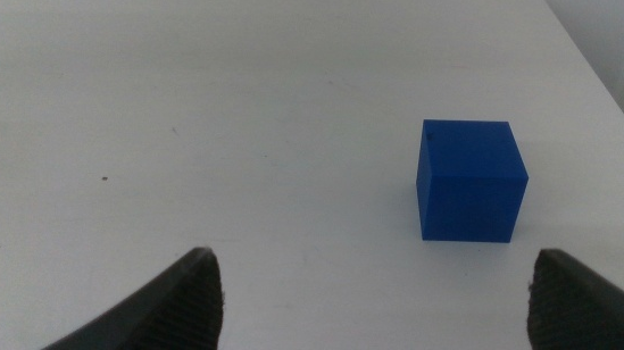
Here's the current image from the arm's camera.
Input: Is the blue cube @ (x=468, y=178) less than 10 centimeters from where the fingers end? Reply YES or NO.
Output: NO
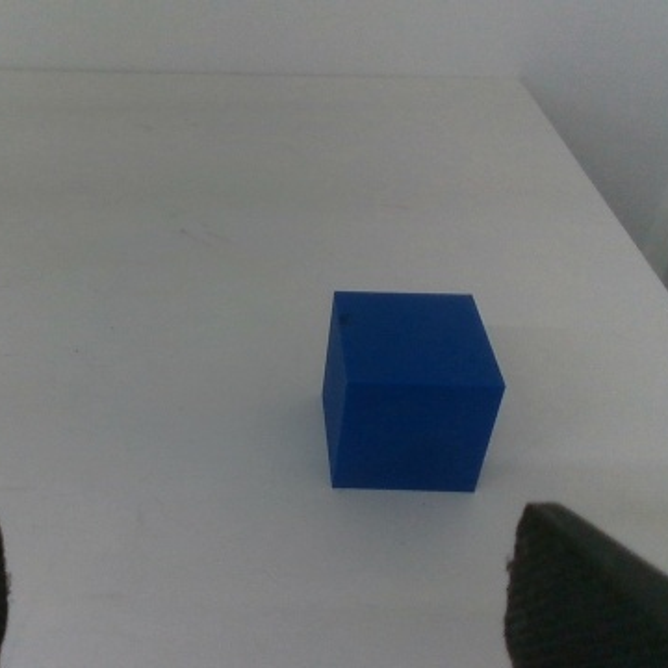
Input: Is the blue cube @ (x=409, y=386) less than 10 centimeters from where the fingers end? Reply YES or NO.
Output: NO
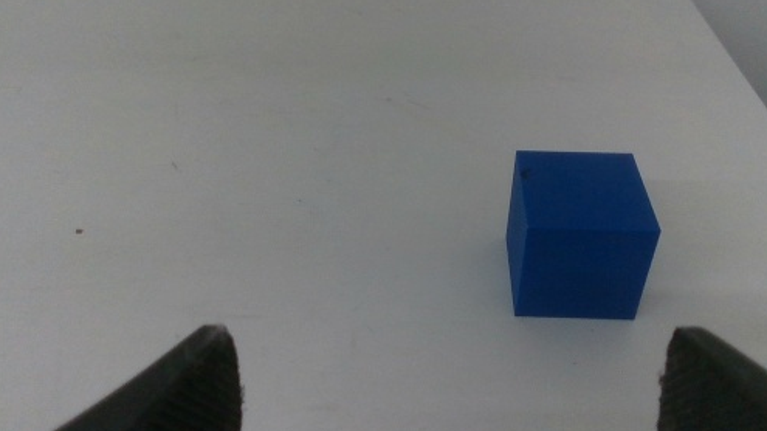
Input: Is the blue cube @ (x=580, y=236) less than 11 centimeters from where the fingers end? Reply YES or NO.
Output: NO
